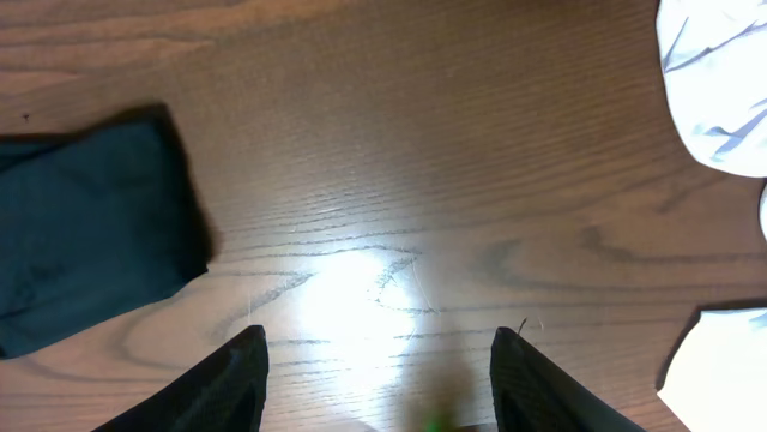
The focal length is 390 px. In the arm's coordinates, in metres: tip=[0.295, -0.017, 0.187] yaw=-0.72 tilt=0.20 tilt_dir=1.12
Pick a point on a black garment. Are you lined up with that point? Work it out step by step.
Black garment: at (104, 245)
Spot straight below the gripper: (396, 199)
Offset right in the picture ≈ -0.205 m
Offset up in the picture ≈ -0.031 m
Picture right, in the arm's axes = (cos(yaw), sin(yaw)) = (cos(-0.72), sin(-0.72)) = (0.752, -0.659)
Picture up, in the arm's axes = (-sin(yaw), cos(yaw)) = (0.659, 0.752)
Move = offset right * picture right + offset up * picture up = -0.205 * (0.752, -0.659) + (-0.031) * (0.659, 0.752) = (-0.175, 0.112) m
Goal = tip + move = (0.295, -0.017) + (-0.175, 0.112) = (0.120, 0.095) m
Length of the move = sqrt((-0.175)^2 + 0.112^2) = 0.208 m
Lined up (within 0.02 m)? 0.208 >= 0.02, so no
